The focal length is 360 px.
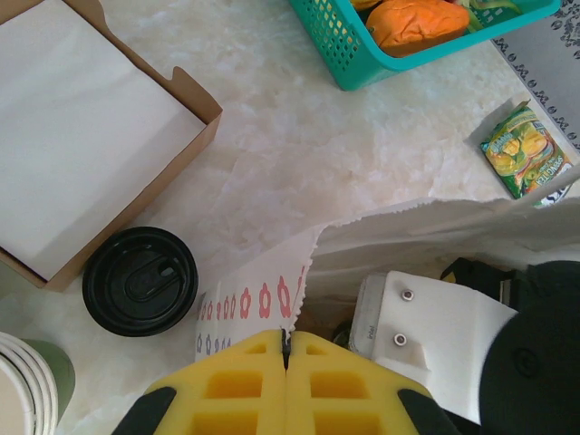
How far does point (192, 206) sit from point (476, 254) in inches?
10.04

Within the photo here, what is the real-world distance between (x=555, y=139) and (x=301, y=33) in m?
0.43

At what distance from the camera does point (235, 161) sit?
38.0cm

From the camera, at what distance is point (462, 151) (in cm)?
49.1

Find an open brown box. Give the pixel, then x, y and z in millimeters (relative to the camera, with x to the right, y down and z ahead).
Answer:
(82, 136), at (-183, -76, 320)

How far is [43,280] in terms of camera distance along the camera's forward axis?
0.28m

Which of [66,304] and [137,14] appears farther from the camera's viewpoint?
[137,14]

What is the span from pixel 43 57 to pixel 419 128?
0.43m

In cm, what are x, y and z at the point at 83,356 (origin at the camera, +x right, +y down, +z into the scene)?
(-16.7, 11.3, 29.4)

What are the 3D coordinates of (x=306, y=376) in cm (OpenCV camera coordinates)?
(0.4, 3.0, 6.9)

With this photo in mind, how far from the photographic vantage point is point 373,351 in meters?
0.15

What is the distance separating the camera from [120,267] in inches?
11.74

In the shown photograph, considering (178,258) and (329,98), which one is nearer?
(178,258)

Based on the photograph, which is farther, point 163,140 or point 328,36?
point 328,36

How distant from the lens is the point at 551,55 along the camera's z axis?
595 millimetres

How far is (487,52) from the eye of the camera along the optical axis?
56.2 cm

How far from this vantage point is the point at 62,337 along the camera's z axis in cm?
29.1

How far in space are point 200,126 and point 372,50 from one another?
18.4 cm
